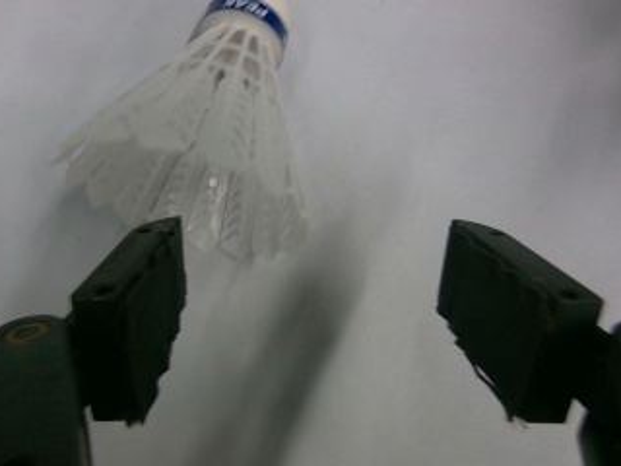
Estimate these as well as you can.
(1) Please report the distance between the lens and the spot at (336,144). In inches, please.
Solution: 5.6 inches
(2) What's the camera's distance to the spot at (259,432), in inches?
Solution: 5.3 inches
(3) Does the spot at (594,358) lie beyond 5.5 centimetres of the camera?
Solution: Yes
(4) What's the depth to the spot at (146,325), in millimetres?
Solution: 74 millimetres
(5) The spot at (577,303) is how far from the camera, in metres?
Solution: 0.069 metres
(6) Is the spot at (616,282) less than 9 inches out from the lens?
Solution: Yes
